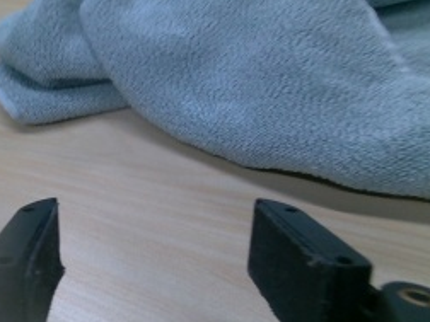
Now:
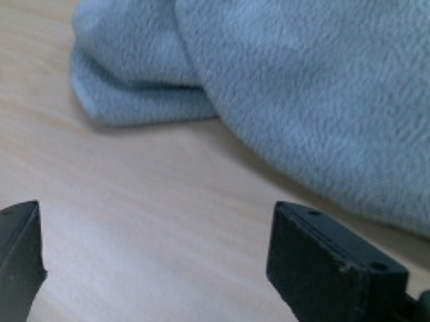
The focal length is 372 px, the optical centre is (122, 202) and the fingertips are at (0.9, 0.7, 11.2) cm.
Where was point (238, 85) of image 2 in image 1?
[137, 70]
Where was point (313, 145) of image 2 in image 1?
[205, 113]
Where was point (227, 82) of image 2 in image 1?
[128, 69]
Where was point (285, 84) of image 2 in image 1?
[177, 65]
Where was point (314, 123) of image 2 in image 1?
[206, 95]
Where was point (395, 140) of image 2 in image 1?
[265, 97]
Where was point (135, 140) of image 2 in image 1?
[56, 134]
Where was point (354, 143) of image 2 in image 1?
[237, 106]
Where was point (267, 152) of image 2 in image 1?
[168, 124]
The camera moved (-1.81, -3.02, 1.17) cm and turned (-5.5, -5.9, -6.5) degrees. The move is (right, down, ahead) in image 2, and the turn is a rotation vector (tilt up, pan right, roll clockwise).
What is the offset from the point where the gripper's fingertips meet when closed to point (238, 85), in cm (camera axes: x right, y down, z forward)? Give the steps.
In image 1: (137, 70)
Lens distortion: small
With the camera's turn undone = (137, 70) rotated by (5.5, 5.9, 6.5) degrees = (195, 31)
Parallax in y = 31 - 85 = -54 px
Pixels from centre = 31 - 202 = -171 px
Depth = (focal length * move down - pixels from centre * move ahead) / parallax = (372 * (-3.02) - (-171) * 1.17) / (-54) = (-1123.44 - (-200.07)) / (-54) = -923.37 / (-54) = 17.1 cm
Right of the camera = (x - centre x) * depth / focal length = (238 - 122) * 17.1 / 372 = 5.3 cm
Down from the camera = (y - centre y) * depth / focal length = (85 - 202) * 17.1 / 372 = -5.4 cm
From the fingertips = (right, down, depth) - fingertips = (5.3, -5.4, 17.1) - (0.9, 0.7, 11.2) = (4.4, -6.1, 5.9) cm
Is that point where the fingertips would close? no
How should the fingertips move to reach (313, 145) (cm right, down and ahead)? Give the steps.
In image 1: (205, 113)
Lens distortion: small
With the camera's turn undone = (205, 113) rotated by (5.5, 5.9, 6.5) degrees = (262, 84)
Parallax in y = 84 - 145 = -61 px
Pixels from centre = 84 - 202 = -118 px
Depth = (focal length * move down - pixels from centre * move ahead) / parallax = (372 * (-3.02) - (-118) * 1.17) / (-61) = (-1123.44 - (-138.06)) / (-61) = -985.38 / (-61) = 16.2 cm
Right of the camera = (x - centre x) * depth / focal length = (313 - 122) * 16.2 / 372 = 8.3 cm
Down from the camera = (y - centre y) * depth / focal length = (145 - 202) * 16.2 / 372 = -2.5 cm
From the fingertips = (right, down, depth) - fingertips = (8.3, -2.5, 16.2) - (0.9, 0.7, 11.2) = (7.4, -3.2, 5.0) cm
Is that point where the fingertips would close? no
